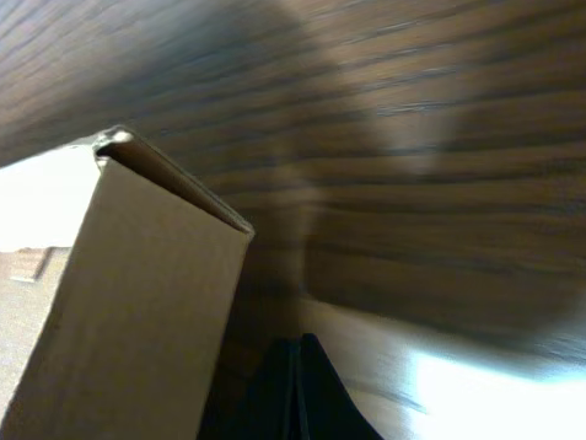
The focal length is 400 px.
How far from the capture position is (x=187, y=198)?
83 millimetres

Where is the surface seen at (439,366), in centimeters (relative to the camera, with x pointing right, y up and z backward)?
(3.4, -3.4, -9.3)

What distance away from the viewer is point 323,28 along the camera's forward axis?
0.086 metres

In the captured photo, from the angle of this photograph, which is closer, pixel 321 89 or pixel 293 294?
pixel 321 89

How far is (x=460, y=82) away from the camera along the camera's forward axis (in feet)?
0.242

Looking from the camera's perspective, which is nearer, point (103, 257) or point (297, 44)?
point (103, 257)

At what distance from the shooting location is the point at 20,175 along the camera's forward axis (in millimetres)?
100

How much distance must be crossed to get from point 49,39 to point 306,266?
0.131m

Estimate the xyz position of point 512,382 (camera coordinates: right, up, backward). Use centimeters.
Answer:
(4.7, -3.5, -8.4)

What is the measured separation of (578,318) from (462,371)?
1.07 inches

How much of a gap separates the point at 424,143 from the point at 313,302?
53 mm

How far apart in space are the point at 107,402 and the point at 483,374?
0.076 meters

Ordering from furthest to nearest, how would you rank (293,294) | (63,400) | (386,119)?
(293,294) > (386,119) > (63,400)

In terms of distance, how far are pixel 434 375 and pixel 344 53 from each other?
7.7 centimetres

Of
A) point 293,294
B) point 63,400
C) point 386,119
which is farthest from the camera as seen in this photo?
point 293,294

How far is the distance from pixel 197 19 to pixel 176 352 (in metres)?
0.084

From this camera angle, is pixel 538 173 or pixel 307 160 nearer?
pixel 538 173

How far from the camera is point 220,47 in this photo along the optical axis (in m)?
0.104

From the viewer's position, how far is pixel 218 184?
119 millimetres

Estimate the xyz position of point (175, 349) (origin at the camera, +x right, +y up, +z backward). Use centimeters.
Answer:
(-2.3, -2.6, -7.9)

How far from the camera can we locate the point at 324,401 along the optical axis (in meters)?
0.064

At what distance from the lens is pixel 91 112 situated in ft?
0.481

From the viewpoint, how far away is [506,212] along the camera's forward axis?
0.247 ft
